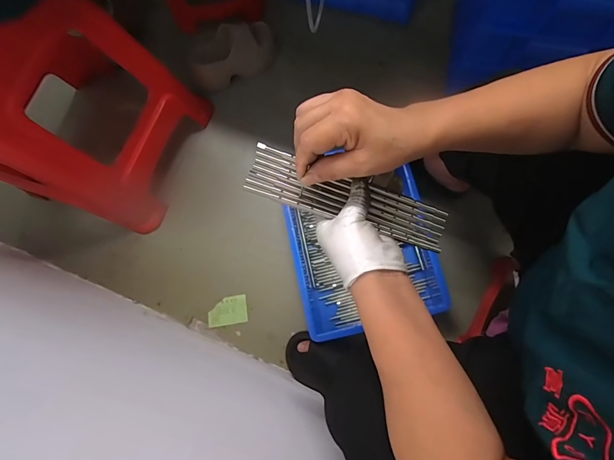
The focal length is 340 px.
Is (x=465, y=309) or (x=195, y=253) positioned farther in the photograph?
(x=195, y=253)

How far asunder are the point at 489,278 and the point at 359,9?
0.849 meters

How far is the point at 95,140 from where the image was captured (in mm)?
1000

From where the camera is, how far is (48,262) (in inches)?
36.53

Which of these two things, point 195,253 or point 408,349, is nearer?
point 408,349

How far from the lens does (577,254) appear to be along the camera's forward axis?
0.251m

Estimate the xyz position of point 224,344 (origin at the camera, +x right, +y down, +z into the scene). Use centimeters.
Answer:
(-18.4, 26.6, 83.3)

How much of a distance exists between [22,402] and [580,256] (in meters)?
0.537

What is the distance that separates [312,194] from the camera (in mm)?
357

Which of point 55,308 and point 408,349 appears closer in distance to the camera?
point 408,349

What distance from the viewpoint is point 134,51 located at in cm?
71.9

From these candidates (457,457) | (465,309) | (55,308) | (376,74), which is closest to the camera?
(457,457)

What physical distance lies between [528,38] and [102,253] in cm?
104.7

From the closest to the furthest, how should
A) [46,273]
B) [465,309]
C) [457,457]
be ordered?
1. [457,457]
2. [465,309]
3. [46,273]

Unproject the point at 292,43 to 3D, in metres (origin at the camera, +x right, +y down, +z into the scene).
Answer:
(-0.034, -0.513, 0.934)

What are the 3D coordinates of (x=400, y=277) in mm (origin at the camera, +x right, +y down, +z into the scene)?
(90, 45, 317)

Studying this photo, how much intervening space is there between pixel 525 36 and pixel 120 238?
39.11 inches

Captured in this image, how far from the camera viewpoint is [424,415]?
0.921ft

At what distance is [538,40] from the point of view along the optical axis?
567 millimetres

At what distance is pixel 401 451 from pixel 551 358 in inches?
6.10

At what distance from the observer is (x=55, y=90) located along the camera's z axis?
1020 mm

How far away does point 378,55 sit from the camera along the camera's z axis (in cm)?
94.1

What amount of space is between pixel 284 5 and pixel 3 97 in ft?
2.370
